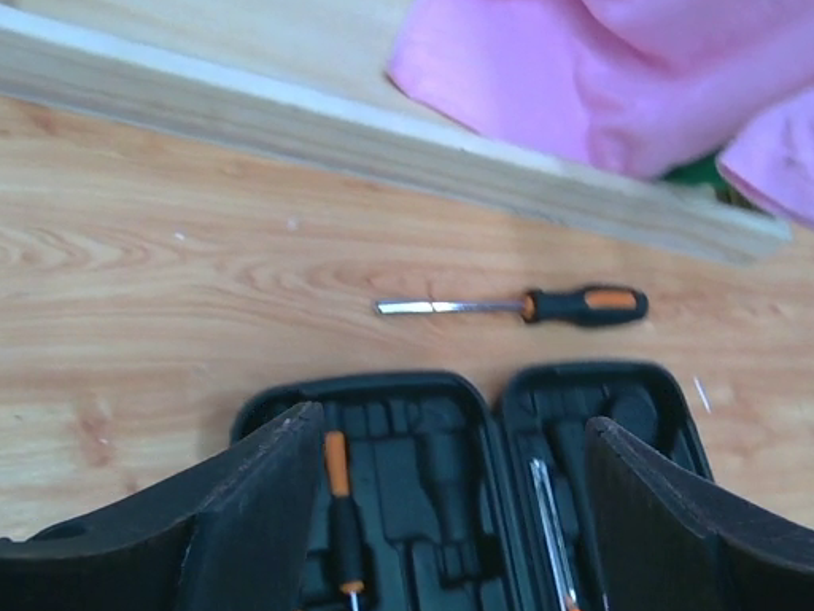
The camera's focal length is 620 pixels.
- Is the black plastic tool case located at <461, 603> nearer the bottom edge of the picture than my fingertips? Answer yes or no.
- Yes.
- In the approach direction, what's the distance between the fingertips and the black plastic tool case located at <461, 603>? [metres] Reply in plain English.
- The gripper's remaining advance to be level with the black plastic tool case located at <461, 603> is 0.022 m.
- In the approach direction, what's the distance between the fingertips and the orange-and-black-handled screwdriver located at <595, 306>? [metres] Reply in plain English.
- The gripper's remaining advance to be level with the orange-and-black-handled screwdriver located at <595, 306> is 0.212 m.
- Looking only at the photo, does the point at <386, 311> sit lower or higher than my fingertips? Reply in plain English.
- The point at <386, 311> is higher in the photo.
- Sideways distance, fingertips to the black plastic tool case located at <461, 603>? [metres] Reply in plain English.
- The left/right displacement of the black plastic tool case located at <461, 603> relative to the tool tip is 0.004 m right.
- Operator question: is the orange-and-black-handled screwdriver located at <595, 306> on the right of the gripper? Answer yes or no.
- Yes.
